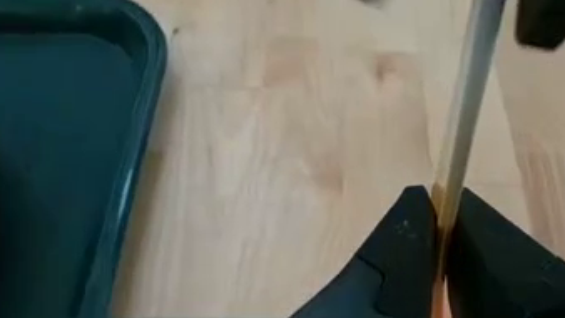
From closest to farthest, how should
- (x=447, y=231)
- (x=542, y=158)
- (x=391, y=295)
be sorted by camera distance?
(x=391, y=295)
(x=447, y=231)
(x=542, y=158)

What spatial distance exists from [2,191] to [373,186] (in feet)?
0.585

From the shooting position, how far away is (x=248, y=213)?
0.269 meters

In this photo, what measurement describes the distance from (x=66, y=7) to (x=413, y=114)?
0.214 m

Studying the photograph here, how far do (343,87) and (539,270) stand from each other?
0.250 meters

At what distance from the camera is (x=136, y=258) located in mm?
261

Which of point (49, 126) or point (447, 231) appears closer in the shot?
point (447, 231)

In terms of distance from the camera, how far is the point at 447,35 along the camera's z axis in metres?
0.328

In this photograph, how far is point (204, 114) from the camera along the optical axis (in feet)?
1.007

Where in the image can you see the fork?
(472,71)

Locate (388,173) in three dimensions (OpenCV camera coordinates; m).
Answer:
(0.055, 0.007, 0.274)

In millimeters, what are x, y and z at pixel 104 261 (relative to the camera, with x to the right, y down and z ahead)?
(-72, 42, 246)

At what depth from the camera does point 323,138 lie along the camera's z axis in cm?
29.1

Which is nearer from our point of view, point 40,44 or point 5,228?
point 5,228

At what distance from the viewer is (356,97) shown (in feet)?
0.999

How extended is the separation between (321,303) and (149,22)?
28.4cm

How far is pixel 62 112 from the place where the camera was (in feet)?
1.031

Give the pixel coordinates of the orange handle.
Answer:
(440, 312)

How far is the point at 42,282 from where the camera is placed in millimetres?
258
